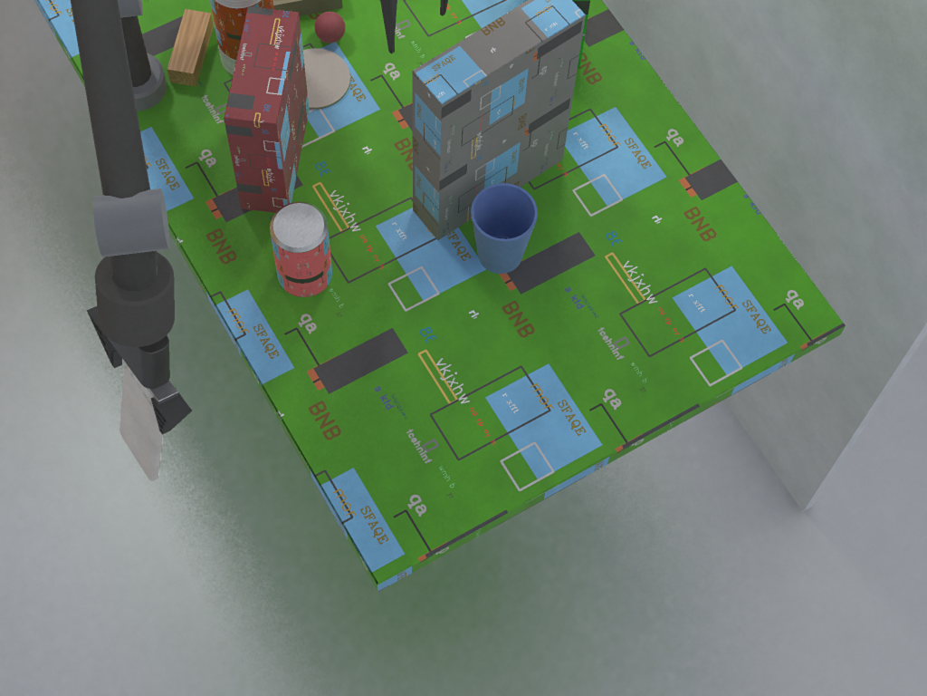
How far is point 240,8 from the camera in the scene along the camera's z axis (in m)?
1.963

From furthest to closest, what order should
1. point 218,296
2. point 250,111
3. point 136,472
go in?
point 136,472 → point 218,296 → point 250,111

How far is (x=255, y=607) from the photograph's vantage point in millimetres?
2732

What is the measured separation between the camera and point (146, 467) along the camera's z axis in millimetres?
1740

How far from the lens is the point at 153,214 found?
4.714 feet

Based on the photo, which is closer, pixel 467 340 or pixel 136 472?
pixel 467 340

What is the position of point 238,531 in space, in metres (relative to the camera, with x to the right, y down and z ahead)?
(-0.381, 0.311, 2.786)

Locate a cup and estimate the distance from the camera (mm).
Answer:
(502, 221), 1986 mm

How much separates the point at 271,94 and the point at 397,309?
30.1 cm

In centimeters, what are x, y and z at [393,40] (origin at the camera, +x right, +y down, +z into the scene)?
(-7.7, -33.5, 179.3)

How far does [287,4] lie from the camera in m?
2.113

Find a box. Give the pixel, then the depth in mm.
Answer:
(267, 109), 1840 mm

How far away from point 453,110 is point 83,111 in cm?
155.0

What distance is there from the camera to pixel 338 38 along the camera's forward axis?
2106mm

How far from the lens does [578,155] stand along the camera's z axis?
2.065 metres

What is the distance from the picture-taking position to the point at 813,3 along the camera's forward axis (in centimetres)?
202.8

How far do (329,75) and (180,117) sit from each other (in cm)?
19.6

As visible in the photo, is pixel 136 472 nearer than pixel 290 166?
No

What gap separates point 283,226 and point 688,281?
0.497 m
